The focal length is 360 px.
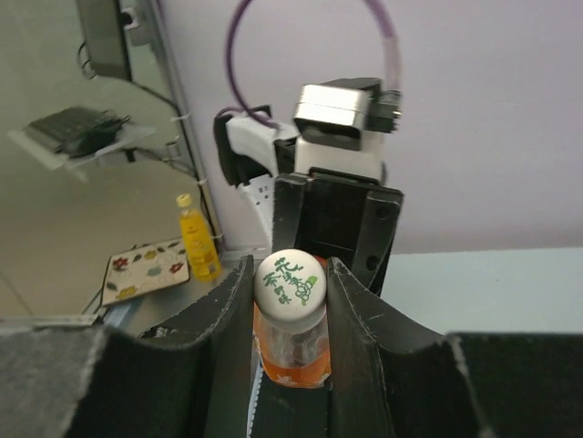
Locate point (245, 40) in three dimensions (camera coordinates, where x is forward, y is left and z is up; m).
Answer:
(0.706, 0.100, 0.360)

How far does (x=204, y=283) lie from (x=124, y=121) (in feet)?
1.352

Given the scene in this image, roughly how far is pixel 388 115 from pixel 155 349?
19.5cm

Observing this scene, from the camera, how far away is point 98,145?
2.184 ft

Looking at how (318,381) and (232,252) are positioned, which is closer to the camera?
(318,381)

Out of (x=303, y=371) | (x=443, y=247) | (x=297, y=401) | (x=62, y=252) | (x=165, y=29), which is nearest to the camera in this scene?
(x=303, y=371)

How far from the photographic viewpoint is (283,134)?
0.417 m

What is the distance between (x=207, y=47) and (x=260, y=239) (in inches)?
18.99

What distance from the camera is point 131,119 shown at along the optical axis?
79.5 centimetres

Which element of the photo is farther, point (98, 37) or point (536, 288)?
point (536, 288)

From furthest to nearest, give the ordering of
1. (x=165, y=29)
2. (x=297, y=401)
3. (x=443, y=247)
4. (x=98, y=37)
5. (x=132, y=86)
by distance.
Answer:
(x=443, y=247) > (x=132, y=86) > (x=165, y=29) > (x=98, y=37) > (x=297, y=401)

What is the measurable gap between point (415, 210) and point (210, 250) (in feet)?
1.679

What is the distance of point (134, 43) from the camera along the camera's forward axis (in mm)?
709

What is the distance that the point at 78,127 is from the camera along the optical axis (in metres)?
0.754

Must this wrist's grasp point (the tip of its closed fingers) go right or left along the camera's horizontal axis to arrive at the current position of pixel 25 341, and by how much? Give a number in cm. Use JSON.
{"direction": "left", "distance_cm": 2.4}

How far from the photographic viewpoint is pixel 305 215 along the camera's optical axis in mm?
241

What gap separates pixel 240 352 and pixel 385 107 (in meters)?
0.172

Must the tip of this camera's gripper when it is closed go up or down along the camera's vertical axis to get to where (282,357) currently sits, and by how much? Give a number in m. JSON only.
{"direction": "down", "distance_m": 0.050}

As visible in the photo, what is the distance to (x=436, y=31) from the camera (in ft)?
2.182

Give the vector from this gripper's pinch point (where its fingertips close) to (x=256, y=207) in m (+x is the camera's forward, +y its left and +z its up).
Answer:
(0.448, 0.064, 0.039)

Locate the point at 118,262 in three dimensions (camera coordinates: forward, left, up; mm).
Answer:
(970, 484, -113)

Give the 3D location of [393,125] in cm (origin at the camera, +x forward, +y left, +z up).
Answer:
(21.2, -5.8, 5.7)

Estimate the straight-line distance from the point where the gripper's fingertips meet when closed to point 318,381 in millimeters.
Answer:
83

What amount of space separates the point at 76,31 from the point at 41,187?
50.8 cm

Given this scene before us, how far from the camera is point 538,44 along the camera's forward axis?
66.0 cm

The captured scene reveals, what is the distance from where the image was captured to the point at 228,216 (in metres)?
0.939

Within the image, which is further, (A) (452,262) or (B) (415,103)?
(A) (452,262)
